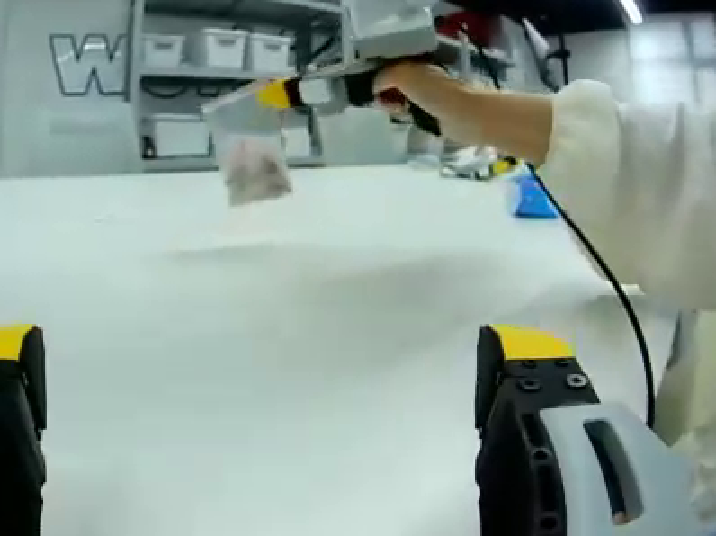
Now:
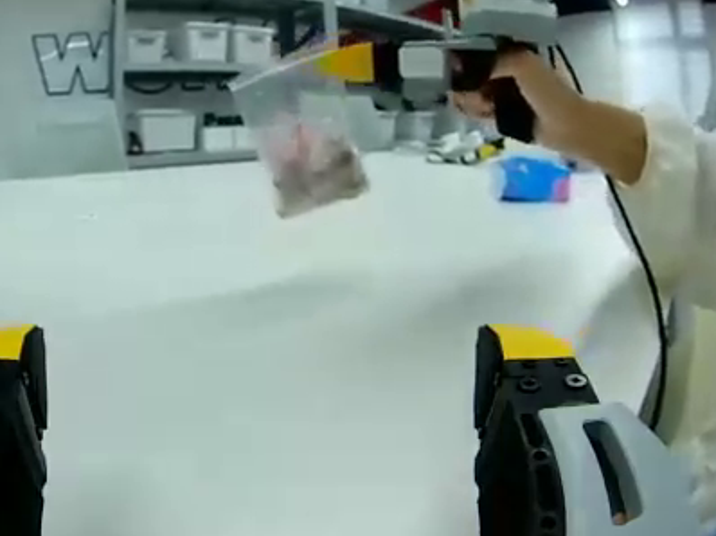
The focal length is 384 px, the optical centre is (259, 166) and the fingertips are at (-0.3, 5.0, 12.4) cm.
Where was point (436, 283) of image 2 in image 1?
[438, 289]
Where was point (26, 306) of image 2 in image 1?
[27, 304]
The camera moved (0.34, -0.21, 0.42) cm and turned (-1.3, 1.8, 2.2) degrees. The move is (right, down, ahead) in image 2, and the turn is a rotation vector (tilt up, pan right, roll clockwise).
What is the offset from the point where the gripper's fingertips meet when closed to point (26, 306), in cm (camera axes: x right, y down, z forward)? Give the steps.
Match in image 1: (27, 304)
Lens distortion: too large to triangulate
Estimated depth ≈ 23.4 cm
Right of the camera ≈ -17.5 cm
Down from the camera ≈ 10.5 cm
Offset = (right, down, depth) - fingertips = (-17.5, 10.5, 23.4) - (-0.3, 5.0, 12.4) = (-17.2, 5.5, 11.0) cm
Between the fingers? no
